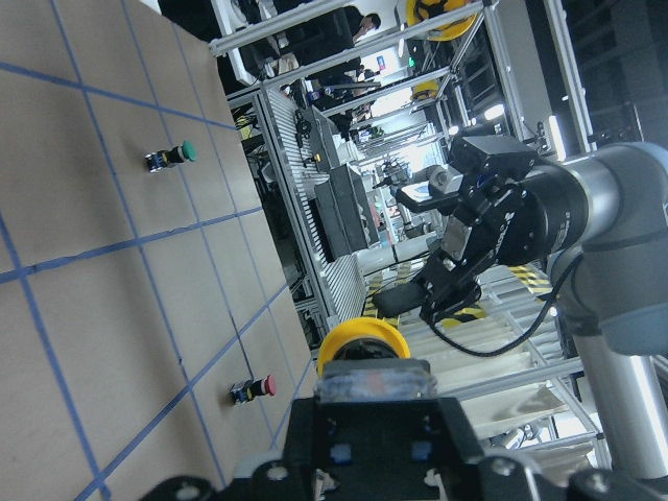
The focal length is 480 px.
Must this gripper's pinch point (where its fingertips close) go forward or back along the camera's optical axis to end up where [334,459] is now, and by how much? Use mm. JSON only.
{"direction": "back", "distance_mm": 19}

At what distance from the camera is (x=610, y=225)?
431 mm

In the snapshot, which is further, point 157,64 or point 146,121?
point 157,64

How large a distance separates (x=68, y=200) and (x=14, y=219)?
10.1 centimetres

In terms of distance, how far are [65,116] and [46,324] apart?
304 mm

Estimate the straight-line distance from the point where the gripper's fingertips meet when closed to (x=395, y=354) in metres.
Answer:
0.040

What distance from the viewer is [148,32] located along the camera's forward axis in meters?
1.027

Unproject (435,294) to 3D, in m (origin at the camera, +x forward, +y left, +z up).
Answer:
(0.372, -0.075, -0.035)

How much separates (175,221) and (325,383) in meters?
0.808

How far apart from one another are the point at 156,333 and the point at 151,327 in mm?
12

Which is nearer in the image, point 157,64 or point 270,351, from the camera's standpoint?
point 157,64

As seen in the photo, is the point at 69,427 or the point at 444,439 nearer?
the point at 444,439

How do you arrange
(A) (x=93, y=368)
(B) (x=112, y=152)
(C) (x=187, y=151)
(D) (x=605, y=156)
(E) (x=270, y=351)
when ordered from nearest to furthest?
(D) (x=605, y=156) → (A) (x=93, y=368) → (B) (x=112, y=152) → (C) (x=187, y=151) → (E) (x=270, y=351)

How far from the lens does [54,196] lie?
60.1cm

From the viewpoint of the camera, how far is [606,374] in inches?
19.56

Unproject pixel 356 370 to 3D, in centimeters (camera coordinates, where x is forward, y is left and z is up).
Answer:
(15.8, -0.6, -3.9)

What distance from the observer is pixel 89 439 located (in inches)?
21.36

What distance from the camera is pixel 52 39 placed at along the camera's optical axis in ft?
2.247

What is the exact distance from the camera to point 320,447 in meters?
0.141

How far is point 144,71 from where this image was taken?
949mm

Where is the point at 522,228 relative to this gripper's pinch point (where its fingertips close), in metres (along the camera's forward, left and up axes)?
(0.207, -0.128, 0.075)

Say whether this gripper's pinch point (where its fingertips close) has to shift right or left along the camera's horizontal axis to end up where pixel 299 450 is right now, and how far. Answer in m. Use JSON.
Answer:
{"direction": "left", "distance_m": 0.022}

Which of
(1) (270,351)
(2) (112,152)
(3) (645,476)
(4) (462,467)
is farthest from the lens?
(1) (270,351)

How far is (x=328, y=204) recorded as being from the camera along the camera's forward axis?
206.9 cm

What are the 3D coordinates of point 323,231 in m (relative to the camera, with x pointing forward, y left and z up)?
(2.031, 0.065, 0.078)

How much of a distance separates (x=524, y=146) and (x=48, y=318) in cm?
51.7

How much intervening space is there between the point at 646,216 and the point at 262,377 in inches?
34.33
